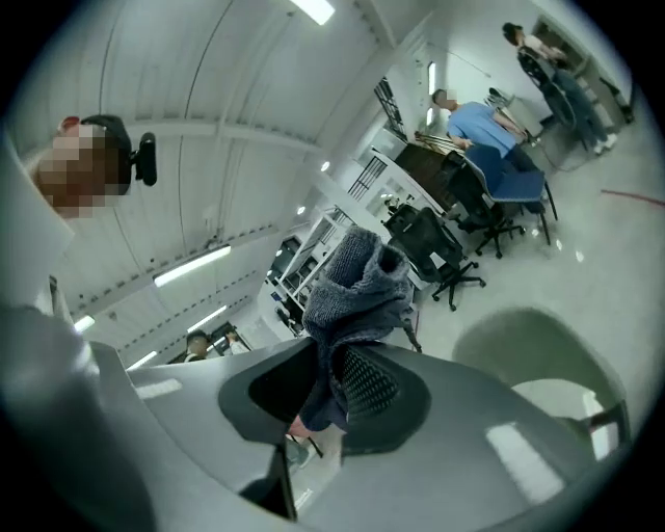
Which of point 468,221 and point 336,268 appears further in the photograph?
point 468,221

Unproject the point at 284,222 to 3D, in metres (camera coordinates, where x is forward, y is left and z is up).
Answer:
(3.356, 1.004, 0.856)

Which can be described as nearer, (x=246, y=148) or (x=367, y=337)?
(x=367, y=337)

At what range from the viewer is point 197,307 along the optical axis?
3081mm

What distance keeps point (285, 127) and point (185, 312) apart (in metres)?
4.17

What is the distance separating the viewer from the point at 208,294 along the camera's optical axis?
126.22 inches

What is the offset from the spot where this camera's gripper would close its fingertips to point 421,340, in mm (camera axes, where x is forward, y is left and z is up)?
(1289, -954, -761)

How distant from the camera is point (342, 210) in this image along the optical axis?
2518 mm

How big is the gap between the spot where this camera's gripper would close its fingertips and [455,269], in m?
1.65

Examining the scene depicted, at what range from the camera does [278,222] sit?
3403 mm

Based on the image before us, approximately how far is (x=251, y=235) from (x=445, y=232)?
3120 mm

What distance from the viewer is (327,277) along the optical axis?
0.323ft

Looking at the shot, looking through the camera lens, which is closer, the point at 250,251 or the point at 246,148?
the point at 246,148

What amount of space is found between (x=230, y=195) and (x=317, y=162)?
1.50 m

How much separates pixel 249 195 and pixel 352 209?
5.350 ft

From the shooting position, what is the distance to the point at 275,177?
2313 millimetres

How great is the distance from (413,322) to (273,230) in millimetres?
3146

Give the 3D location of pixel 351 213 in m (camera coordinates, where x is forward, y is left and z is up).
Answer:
(2.458, -0.355, 0.773)

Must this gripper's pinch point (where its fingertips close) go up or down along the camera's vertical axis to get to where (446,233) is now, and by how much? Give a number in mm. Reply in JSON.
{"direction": "up", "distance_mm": 330}

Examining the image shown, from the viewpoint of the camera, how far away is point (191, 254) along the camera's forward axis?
79.15 inches

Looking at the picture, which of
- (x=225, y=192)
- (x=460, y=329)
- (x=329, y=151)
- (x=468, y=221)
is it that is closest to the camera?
(x=460, y=329)

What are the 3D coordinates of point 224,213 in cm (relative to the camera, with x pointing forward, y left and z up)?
(204.8, 156.0, 71.7)

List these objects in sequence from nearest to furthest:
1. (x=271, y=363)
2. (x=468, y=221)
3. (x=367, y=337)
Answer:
(x=271, y=363)
(x=367, y=337)
(x=468, y=221)

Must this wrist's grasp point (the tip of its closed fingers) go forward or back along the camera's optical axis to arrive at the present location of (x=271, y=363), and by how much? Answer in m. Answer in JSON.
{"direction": "back", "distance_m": 0.040}

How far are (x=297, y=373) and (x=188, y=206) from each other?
228.2cm

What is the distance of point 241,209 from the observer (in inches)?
89.47

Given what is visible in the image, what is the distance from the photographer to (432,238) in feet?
4.18
